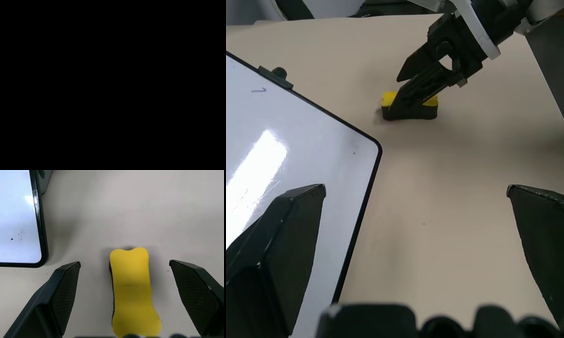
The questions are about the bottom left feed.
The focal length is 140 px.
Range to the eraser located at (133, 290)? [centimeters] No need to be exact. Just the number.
11
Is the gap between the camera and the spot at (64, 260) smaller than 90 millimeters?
no
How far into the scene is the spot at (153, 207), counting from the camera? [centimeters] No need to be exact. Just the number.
15
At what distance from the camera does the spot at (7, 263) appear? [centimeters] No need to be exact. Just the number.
13
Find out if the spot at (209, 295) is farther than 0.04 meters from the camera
yes
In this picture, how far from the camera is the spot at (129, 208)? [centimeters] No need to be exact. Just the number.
15
